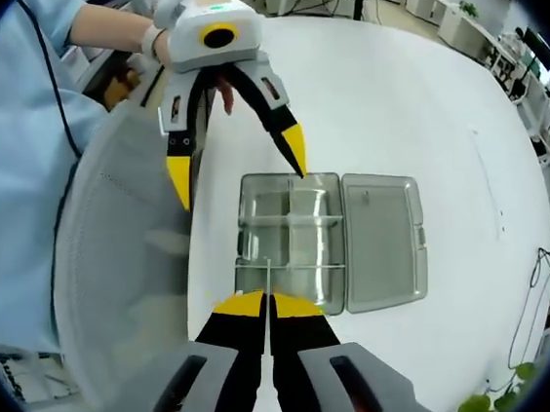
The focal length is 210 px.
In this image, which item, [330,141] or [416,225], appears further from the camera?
[330,141]

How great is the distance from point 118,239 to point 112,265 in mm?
38

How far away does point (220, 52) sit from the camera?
12.5 centimetres

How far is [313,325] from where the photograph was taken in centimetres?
7.2

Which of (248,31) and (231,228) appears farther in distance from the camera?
(231,228)

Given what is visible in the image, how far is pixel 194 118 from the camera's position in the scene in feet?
0.52

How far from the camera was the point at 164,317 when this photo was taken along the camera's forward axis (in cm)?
23.9

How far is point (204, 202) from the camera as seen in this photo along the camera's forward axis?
283mm

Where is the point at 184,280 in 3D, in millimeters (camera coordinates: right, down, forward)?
(-151, 128, 308)

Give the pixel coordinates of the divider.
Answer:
[267,278]

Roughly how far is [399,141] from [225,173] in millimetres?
288

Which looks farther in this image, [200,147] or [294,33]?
[294,33]

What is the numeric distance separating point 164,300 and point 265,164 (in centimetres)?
26.2

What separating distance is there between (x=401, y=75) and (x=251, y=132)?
0.39 m

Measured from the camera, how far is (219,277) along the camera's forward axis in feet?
0.82

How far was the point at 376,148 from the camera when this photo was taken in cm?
28.8

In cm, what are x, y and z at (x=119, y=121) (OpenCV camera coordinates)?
(-19.1, -10.4, 18.5)

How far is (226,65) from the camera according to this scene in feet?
0.52
